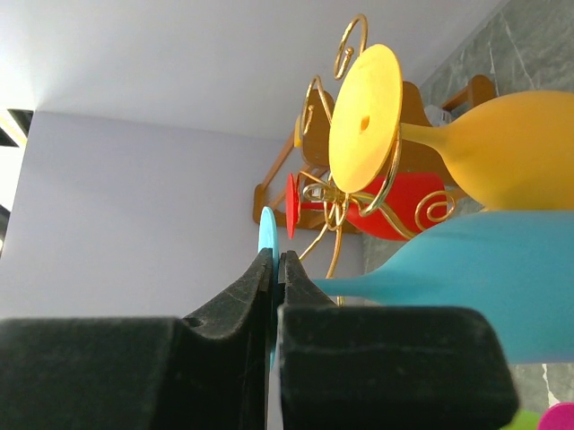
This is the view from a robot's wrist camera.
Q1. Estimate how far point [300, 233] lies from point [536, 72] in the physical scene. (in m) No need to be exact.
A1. 0.62 meters.

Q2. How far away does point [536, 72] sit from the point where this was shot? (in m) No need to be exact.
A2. 0.48 meters.

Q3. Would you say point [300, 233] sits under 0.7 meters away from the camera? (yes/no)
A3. No.

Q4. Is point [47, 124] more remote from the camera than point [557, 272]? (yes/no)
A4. Yes.

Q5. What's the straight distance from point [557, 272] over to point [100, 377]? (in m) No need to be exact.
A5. 0.18 meters.

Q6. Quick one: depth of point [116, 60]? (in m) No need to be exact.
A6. 0.73 meters.

